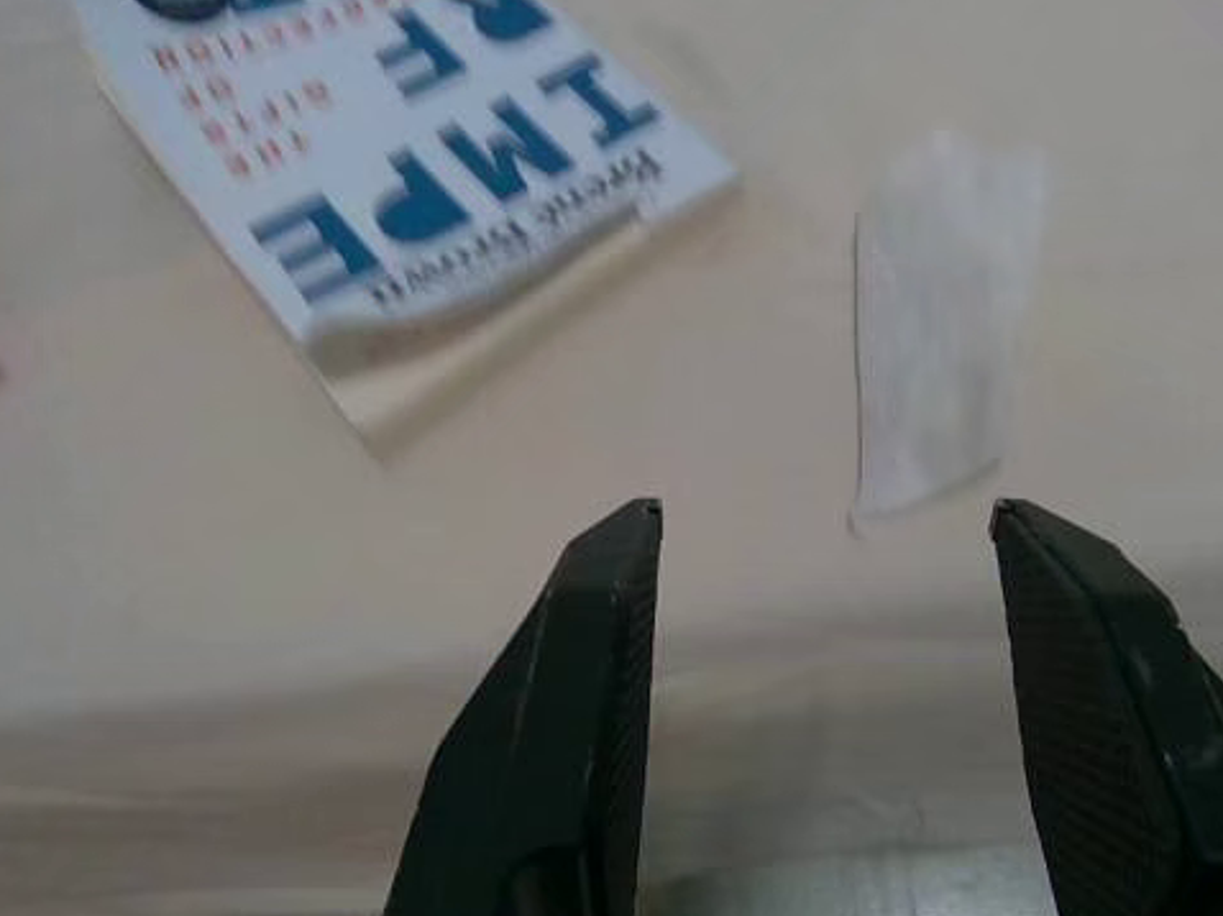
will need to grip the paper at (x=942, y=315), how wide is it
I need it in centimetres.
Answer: 4.6 cm
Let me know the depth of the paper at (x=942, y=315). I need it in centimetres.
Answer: About 30.4 cm from the camera.
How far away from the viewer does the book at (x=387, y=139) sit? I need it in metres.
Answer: Its depth is about 0.329 m.
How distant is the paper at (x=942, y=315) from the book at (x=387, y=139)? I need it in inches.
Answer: About 7.2 in apart.
